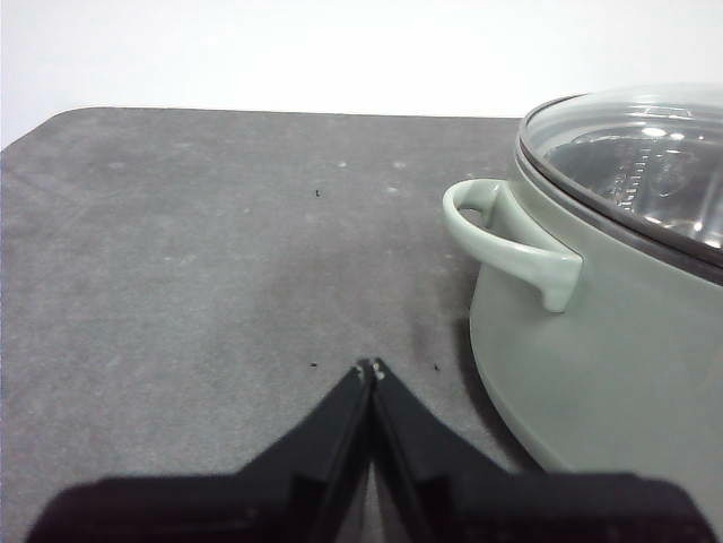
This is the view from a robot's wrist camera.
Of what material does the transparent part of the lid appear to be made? Glass or clear plastic
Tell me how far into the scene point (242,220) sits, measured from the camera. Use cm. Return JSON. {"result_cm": 45.0}
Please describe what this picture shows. The picture shows part of a pale green pot-like vessel with a side handle and a transparent lid on a grey surface, with the dark jaws of a gripper in the foreground.
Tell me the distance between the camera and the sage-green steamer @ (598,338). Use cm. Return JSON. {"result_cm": 18.4}
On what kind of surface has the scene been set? A flat, mottled grey surface
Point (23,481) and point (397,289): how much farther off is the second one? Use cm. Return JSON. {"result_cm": 14.1}
